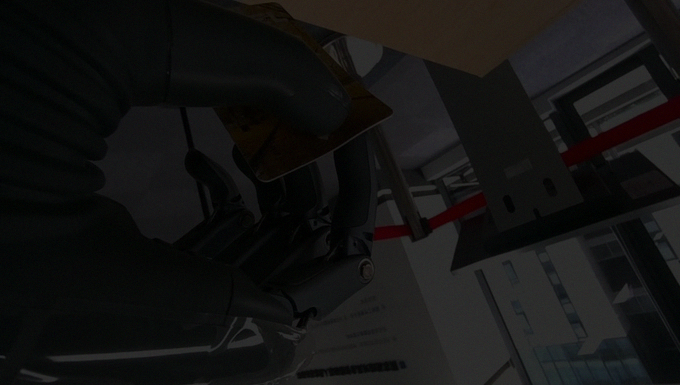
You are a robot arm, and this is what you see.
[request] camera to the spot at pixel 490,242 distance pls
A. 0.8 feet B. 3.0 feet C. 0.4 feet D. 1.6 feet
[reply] B. 3.0 feet
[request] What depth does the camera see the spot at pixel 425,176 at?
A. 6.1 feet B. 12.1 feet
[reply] B. 12.1 feet
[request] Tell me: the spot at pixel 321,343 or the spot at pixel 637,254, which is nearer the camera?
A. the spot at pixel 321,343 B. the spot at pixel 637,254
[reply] B. the spot at pixel 637,254
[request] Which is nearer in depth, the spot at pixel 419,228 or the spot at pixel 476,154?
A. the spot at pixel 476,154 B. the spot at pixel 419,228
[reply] A. the spot at pixel 476,154
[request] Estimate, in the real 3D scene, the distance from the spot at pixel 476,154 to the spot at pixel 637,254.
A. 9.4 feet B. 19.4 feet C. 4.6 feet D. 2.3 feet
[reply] A. 9.4 feet
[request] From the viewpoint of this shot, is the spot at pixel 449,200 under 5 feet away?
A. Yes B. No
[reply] B. No
